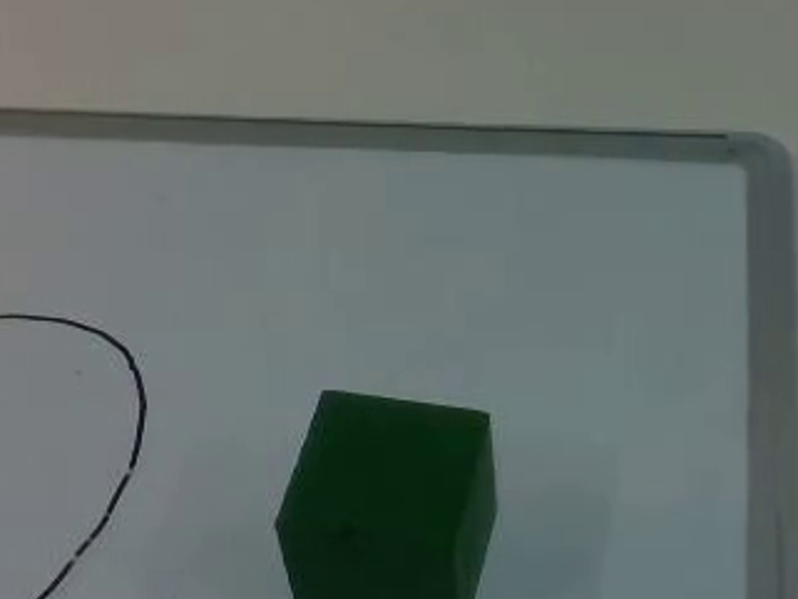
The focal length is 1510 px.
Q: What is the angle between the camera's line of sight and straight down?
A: 47 degrees
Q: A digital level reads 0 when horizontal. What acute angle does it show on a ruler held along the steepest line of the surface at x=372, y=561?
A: 88 degrees
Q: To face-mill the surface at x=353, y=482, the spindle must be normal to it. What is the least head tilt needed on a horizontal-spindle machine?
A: 88 degrees
